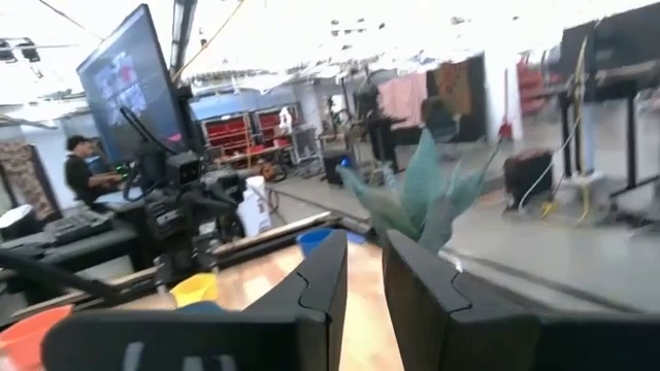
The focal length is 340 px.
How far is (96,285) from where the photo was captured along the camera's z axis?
0.652m

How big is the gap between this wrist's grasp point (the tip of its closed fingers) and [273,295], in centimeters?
4.9

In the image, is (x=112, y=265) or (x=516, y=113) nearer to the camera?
(x=112, y=265)

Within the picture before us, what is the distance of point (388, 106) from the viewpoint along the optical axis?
5.051 metres

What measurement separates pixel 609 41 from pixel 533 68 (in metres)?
0.925

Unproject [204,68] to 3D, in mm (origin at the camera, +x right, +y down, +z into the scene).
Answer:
(-1932, -1780, 4961)

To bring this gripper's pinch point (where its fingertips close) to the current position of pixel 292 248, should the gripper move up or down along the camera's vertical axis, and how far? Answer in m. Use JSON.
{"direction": "down", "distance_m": 0.126}

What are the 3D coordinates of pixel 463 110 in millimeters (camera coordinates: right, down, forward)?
(1693, -1017, 4392)

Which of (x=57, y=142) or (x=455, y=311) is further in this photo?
(x=57, y=142)

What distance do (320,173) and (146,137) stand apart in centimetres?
501.3

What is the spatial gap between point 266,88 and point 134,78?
4375 millimetres

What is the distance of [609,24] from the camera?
2.648 m

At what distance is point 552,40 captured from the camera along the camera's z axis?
3.507 m

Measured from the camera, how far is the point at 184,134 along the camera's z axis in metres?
1.031

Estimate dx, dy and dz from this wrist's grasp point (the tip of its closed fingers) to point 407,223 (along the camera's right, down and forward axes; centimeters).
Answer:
(7.0, 2.0, 26.2)

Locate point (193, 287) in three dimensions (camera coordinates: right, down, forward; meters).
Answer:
(-0.255, 0.179, 0.603)

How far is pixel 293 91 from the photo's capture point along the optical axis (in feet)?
17.599

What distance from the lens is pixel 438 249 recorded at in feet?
1.299

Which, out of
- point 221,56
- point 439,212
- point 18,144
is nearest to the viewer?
point 439,212

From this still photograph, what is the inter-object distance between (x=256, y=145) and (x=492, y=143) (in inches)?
135.90

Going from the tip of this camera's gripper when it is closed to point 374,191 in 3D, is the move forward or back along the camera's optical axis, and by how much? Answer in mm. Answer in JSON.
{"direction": "forward", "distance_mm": 251}

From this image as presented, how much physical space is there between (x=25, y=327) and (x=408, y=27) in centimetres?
504.6

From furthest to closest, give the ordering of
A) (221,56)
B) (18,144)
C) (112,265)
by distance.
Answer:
(221,56), (18,144), (112,265)

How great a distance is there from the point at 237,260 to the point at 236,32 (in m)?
5.027

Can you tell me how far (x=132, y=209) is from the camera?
3.326ft

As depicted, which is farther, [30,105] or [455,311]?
[30,105]

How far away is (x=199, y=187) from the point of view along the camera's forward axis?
1.968 feet
